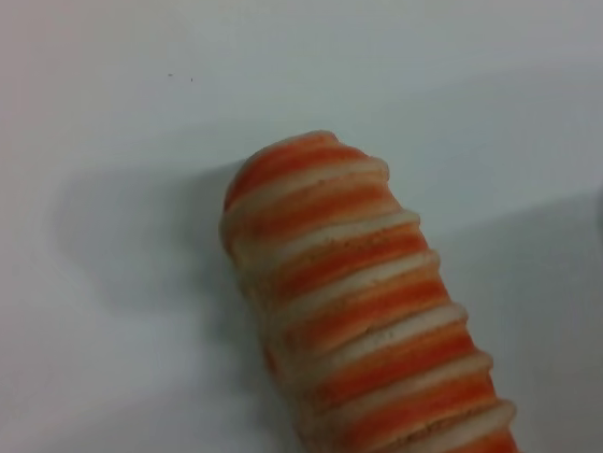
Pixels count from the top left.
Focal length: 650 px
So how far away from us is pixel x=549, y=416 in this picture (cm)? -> roughly 23.1 cm
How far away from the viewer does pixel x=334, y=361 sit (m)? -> roughly 0.188 m
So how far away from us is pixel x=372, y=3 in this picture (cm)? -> roughly 28.8 cm
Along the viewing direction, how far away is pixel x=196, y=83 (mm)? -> roughly 263 mm
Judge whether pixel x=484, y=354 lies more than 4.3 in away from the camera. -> yes
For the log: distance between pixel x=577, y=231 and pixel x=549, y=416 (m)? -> roughly 0.073 m
